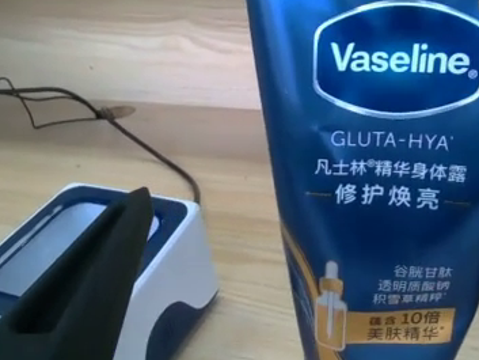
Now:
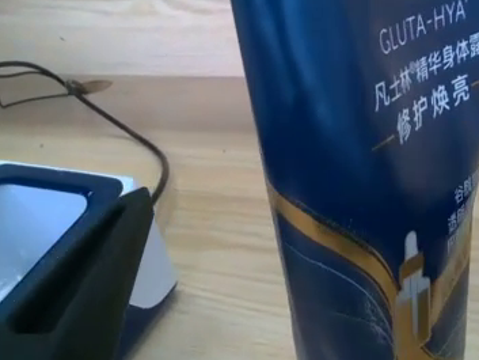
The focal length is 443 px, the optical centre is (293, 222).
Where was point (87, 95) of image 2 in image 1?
[117, 120]
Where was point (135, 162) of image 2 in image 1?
[165, 184]
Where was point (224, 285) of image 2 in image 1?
[256, 293]
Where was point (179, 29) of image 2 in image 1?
[202, 65]
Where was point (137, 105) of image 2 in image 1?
[163, 132]
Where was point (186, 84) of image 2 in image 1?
[206, 114]
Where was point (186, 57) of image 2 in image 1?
[206, 90]
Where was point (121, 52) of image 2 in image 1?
[146, 82]
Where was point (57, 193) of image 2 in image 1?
hidden
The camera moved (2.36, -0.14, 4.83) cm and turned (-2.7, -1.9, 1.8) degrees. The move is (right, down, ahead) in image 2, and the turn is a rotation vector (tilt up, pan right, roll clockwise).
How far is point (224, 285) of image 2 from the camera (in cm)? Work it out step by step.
Same point in image 1: (256, 293)
Lens distortion: small
Corrected for the turn = (256, 293) rotated by (2.7, 1.9, -1.8) degrees = (273, 272)
Parallax in x = 273 - 224 = 49 px
Pixels from centre = 273 - 293 = -20 px
Depth = (focal length * move right - pixels from centre * move ahead) / parallax = (443 * 2.36 - (-20) * 4.83) / 49 = (1045.48 - (-96.6)) / 49 = 1142.08 / 49 = 23.3 cm
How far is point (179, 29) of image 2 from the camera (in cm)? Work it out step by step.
Same point in image 1: (202, 65)
Lens distortion: small
Corrected for the turn = (202, 65) rotated by (2.7, 1.9, -1.8) degrees = (210, 45)
Parallax in x = 210 - 179 = 31 px
Pixels from centre = 210 - 293 = -83 px
Depth = (focal length * move right - pixels from centre * move ahead) / parallax = (443 * 2.36 - (-83) * 4.83) / 31 = (1045.48 - (-400.89)) / 31 = 1446.37 / 31 = 46.7 cm
